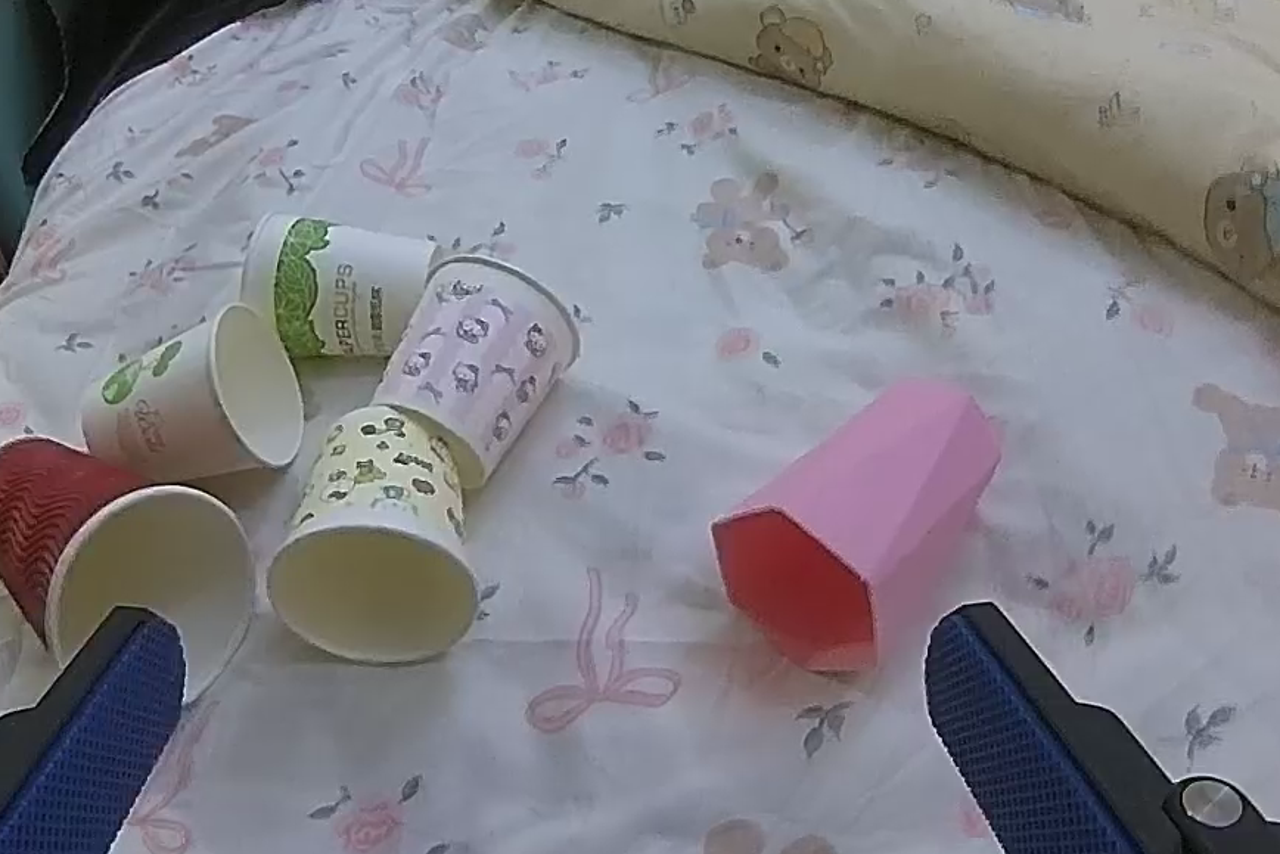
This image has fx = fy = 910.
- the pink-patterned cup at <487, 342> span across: 2 inches
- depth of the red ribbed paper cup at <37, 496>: 11 inches
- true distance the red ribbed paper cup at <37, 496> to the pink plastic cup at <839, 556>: 11 inches
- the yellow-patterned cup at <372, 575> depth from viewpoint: 11 inches
